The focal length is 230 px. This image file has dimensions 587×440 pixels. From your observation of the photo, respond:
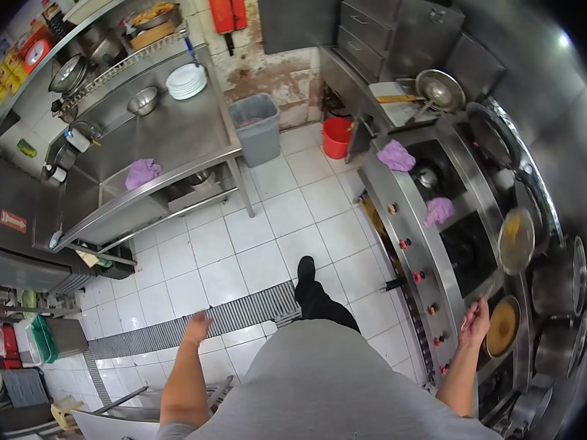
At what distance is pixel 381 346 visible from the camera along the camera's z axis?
1411mm

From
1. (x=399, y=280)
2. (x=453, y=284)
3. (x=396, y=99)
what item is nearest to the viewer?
(x=453, y=284)

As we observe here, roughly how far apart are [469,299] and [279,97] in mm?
1690

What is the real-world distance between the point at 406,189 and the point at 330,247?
2.754 feet

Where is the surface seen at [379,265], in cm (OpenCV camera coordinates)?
(62.9, 32.6, 154.1)

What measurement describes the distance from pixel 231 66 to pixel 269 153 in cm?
76.8

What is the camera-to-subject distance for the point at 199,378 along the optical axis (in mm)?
418

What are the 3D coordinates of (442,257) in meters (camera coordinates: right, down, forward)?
(0.611, 0.144, 0.765)

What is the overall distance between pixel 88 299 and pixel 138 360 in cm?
85.4

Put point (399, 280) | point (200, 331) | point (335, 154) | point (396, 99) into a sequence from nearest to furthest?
1. point (200, 331)
2. point (396, 99)
3. point (399, 280)
4. point (335, 154)

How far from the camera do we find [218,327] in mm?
1457

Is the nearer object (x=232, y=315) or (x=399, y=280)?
(x=399, y=280)

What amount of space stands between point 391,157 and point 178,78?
1.06 meters

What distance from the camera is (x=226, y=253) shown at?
157.2 centimetres

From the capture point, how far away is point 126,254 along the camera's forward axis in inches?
61.34

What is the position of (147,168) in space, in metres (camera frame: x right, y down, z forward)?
(-0.607, -0.228, 0.785)

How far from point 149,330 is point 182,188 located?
1230 mm

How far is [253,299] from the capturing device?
4.897 feet

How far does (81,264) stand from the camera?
1093mm

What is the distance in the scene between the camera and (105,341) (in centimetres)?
134.9

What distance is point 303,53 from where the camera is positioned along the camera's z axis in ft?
3.81

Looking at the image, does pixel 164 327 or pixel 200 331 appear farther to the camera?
pixel 164 327
